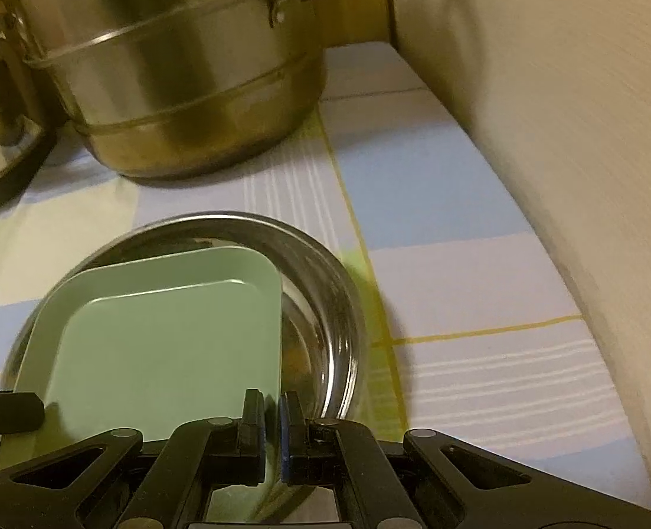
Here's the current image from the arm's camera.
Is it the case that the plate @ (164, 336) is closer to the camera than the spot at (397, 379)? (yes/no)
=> yes
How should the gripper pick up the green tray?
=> Grip it gently by its raised rim and lift it slowly, keeping it level.
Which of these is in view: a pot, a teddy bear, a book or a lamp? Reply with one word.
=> Pot
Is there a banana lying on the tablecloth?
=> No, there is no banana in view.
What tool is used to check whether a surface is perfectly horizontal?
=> A spirit level
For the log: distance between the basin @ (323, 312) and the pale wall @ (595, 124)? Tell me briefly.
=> Looks like 178 mm.
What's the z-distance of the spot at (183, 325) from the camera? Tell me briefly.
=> 182 mm from the camera.
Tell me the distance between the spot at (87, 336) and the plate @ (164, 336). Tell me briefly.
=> Estimated: 43 mm.
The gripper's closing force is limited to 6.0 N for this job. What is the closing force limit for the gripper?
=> 6.0 N
